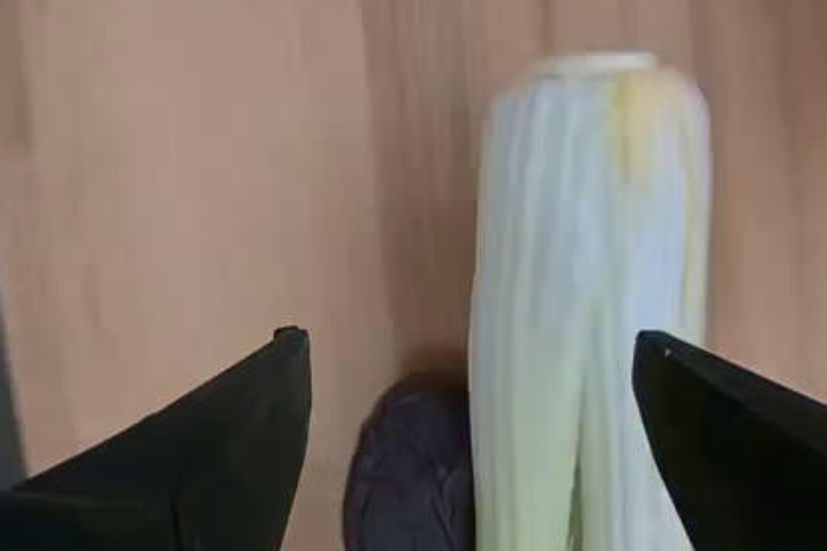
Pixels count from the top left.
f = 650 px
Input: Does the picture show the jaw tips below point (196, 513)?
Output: No
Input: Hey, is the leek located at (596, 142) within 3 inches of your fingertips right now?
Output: Yes
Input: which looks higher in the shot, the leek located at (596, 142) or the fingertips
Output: The leek located at (596, 142)
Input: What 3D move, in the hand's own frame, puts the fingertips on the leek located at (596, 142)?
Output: Right: 1.0 inches, up: 1.1 inches, forward: 1.4 inches
